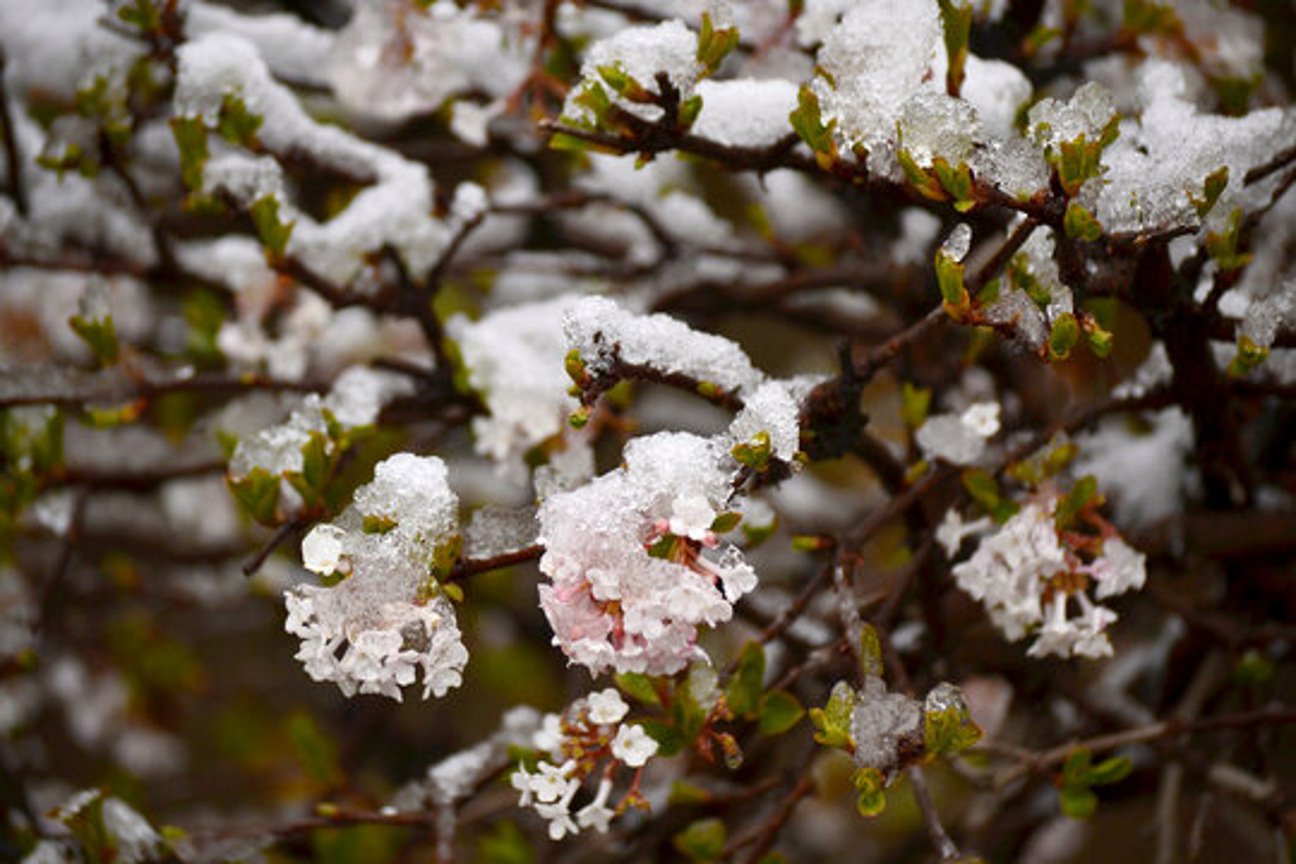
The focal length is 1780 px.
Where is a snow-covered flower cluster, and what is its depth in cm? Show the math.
Position in the image: (656, 505)
Opposite edges: (618, 668), (694, 332)
Size in pixels = √((694 - 618)² + (668 - 332)²) = 344 px
True size ≈ 7.5 cm
Distance from the camera = focal length · true size / size in pixels = 1780 · 7.5 / 344 = 38.8 cm
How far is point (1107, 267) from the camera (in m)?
0.425
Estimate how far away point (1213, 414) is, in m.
0.483
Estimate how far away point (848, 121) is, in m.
0.419
